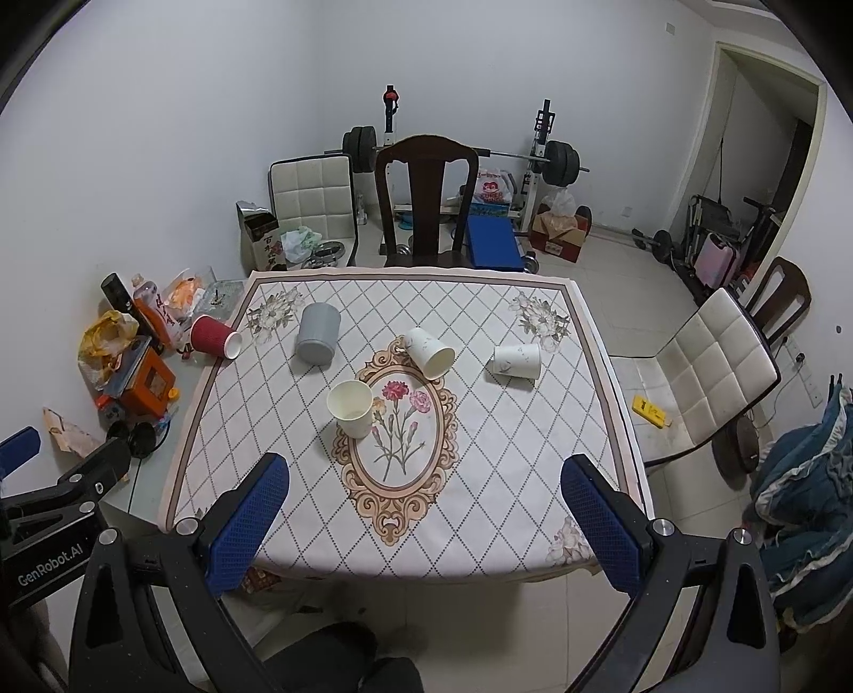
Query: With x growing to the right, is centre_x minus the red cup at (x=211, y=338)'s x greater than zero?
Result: yes
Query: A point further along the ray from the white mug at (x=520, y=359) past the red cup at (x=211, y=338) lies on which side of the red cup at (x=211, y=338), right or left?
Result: left
